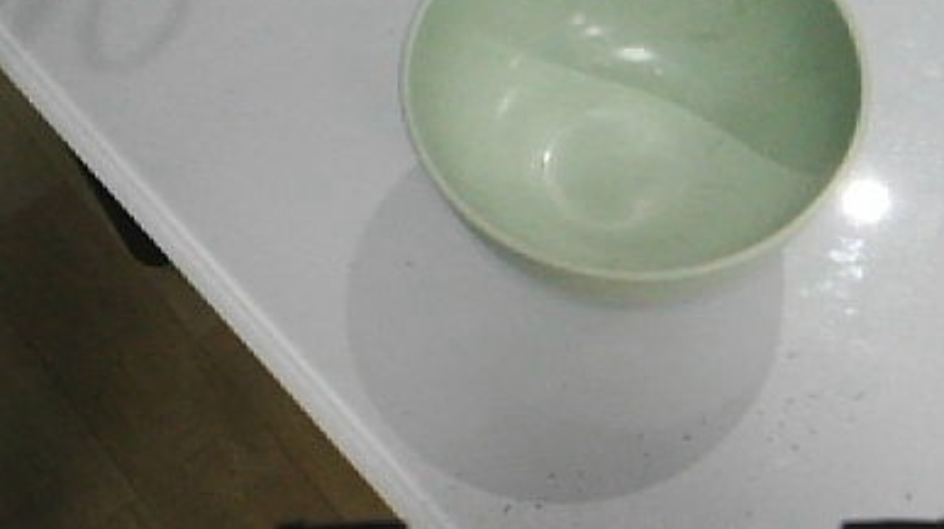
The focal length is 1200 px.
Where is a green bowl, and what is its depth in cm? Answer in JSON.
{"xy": [635, 86], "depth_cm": 38.9}
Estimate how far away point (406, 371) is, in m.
0.364
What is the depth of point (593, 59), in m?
0.388
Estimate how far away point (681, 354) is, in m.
0.368
